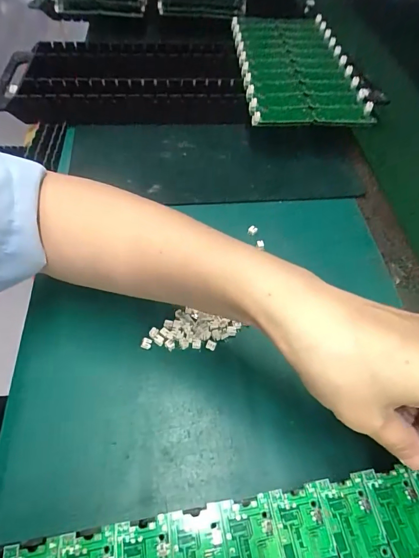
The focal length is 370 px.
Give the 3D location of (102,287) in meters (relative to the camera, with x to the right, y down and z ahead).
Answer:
(-0.072, 0.006, 0.249)

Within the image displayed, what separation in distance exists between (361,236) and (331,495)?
0.797ft

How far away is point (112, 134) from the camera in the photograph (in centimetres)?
44.6

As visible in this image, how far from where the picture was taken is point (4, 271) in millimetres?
222

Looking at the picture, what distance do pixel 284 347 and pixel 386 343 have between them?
1.70 inches

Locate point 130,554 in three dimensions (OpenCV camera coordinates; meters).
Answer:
(-0.037, 0.130, 0.174)

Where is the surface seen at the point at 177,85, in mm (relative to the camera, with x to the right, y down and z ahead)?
(-38, -233, 443)

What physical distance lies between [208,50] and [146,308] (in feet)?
1.325

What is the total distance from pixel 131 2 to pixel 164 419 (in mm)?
597

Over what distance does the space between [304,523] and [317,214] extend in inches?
10.61

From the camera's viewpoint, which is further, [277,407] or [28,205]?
[277,407]

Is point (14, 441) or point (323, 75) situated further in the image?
point (323, 75)

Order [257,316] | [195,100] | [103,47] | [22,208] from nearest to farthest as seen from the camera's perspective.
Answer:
[257,316] < [22,208] < [195,100] < [103,47]

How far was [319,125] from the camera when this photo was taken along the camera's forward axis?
15.37 inches

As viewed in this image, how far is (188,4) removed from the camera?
56.5 centimetres

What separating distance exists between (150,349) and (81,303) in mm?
66

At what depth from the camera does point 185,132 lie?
439 mm

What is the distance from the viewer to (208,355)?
0.272 meters

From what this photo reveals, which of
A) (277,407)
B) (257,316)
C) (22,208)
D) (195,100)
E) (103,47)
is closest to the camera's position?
(257,316)

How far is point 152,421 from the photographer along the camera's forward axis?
0.795 feet

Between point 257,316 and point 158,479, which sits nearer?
point 257,316

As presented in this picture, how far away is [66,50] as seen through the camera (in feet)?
1.526

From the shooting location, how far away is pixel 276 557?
0.175m
